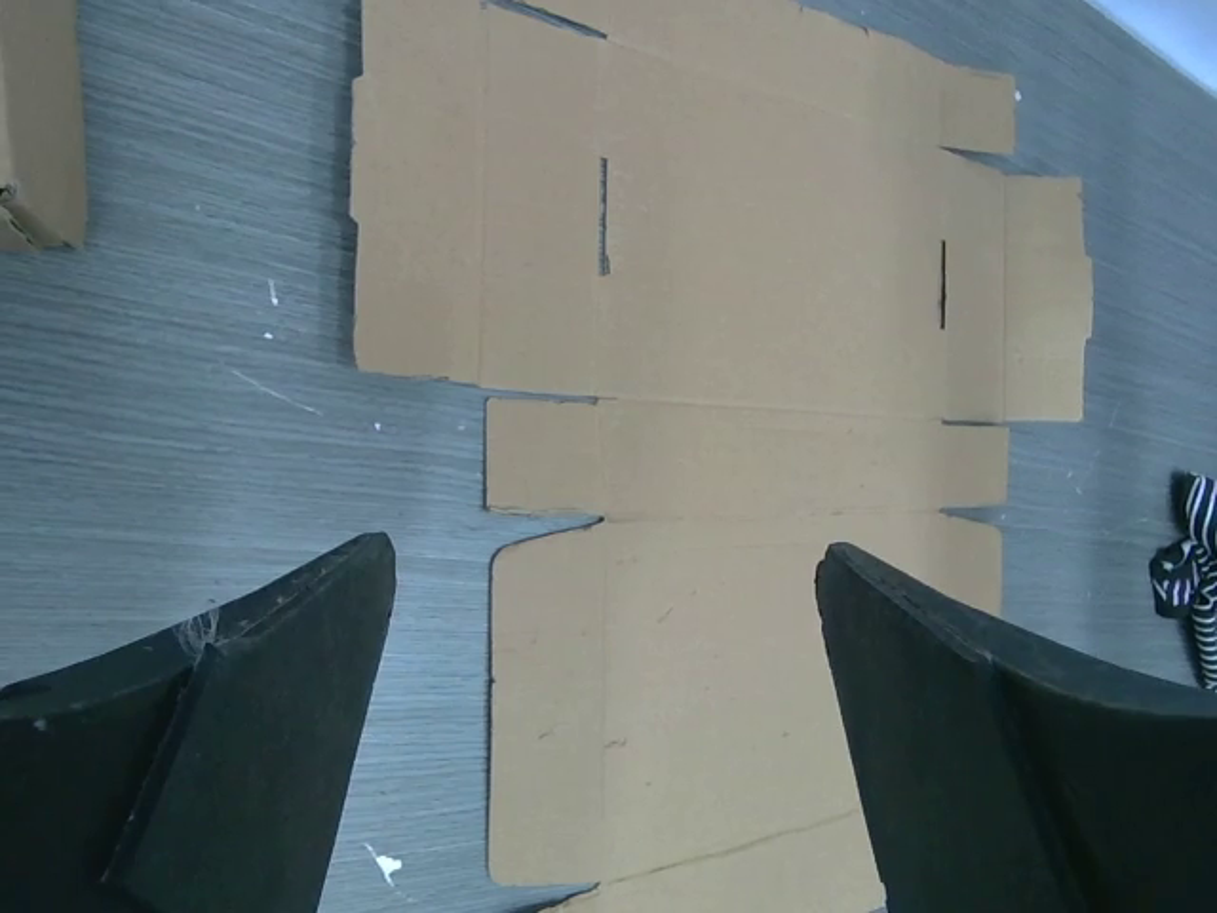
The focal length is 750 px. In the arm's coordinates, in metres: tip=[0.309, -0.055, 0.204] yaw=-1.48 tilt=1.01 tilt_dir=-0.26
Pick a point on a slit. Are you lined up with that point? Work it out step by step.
Slit: at (605, 267)
Spot straight below the gripper: (384, 513)
Offset right in the picture ≈ 0.104 m
Offset up in the picture ≈ 0.122 m
Picture right, in the arm's axes = (cos(yaw), sin(yaw)) = (cos(-1.48), sin(-1.48)) = (0.091, -0.996)
Picture up, in the arm's axes = (-sin(yaw), cos(yaw)) = (0.996, 0.091)
Move = offset right × picture right + offset up × picture up = 0.104 × (0.091, -0.996) + 0.122 × (0.996, 0.091) = (0.131, -0.092) m
Target = tip + move = (0.309, -0.055) + (0.131, -0.092) = (0.440, -0.147) m
Distance to move = √(0.131² + (-0.092)²) = 0.160 m
Lined up (within 0.02 m)? 0.160 ≥ 0.02, so no
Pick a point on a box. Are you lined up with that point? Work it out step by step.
Box: at (698, 217)
Spot straight below the gripper: (384, 513)
Offset right in the picture ≈ 0.160 m
Offset up in the picture ≈ 0.157 m
Picture right, in the arm's axes = (cos(yaw), sin(yaw)) = (cos(-1.48), sin(-1.48)) = (0.091, -0.996)
Picture up, in the arm's axes = (-sin(yaw), cos(yaw)) = (0.996, 0.091)
Move = offset right × picture right + offset up × picture up = 0.160 × (0.091, -0.996) + 0.157 × (0.996, 0.091) = (0.171, -0.145) m
Target = tip + move = (0.309, -0.055) + (0.171, -0.145) = (0.480, -0.200) m
Distance to move = √(0.171² + (-0.145)²) = 0.224 m
Lined up (within 0.02 m)? 0.224 ≥ 0.02, so no
